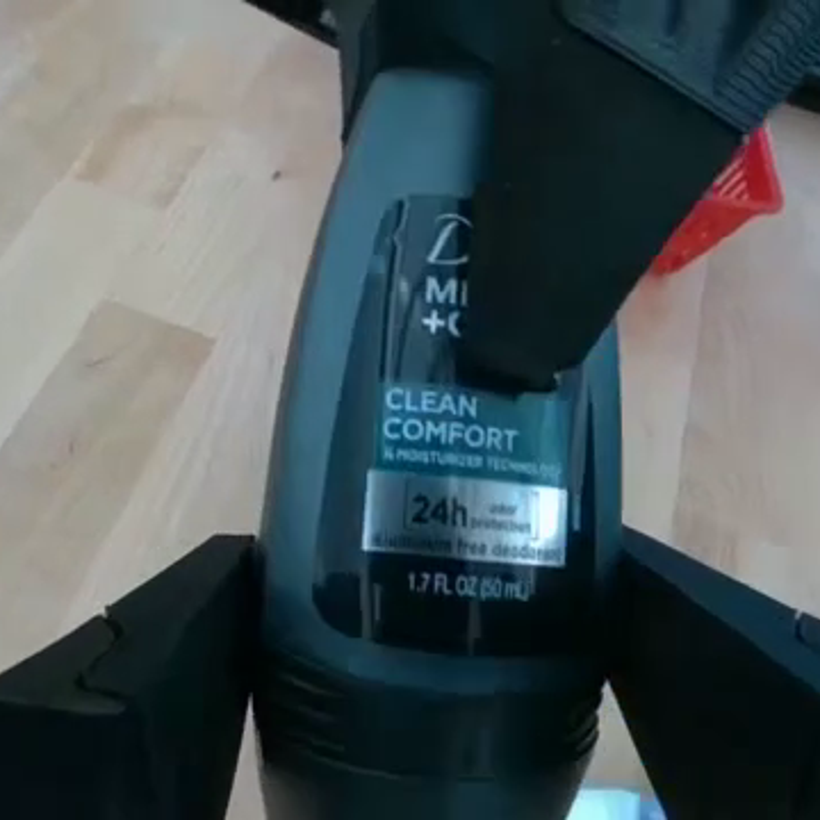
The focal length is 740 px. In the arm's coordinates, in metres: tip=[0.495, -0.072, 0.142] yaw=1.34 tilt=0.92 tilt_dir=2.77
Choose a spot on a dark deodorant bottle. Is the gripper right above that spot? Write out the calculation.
Dark deodorant bottle: at (468, 490)
Spot straight below the gripper: (422, 546)
Gap right in the image ≈ -0.002 m
Gap up in the image ≈ -0.006 m (as if seen from straight overhead; perspective puts the point's pixel above the landing spot)
Image right, in the arm's axes = (cos(yaw), sin(yaw)) = (cos(1.34), sin(1.34)) = (0.229, 0.973)
Image up, in the arm's axes = (-sin(yaw), cos(yaw)) = (-0.973, 0.229)
Move = gap right · image right + gap up · image up = -0.002 · (0.229, 0.973) + (-0.006) · (-0.973, 0.229) = (0.005, -0.003) m
New position = tip + move = (0.495, -0.072) + (0.005, -0.003) = (0.500, -0.075) m
Distance to move = √(0.005² + (-0.003)²) = 0.006 m
Lined up (within 0.02 m)? 0.006 < 0.02, so yes
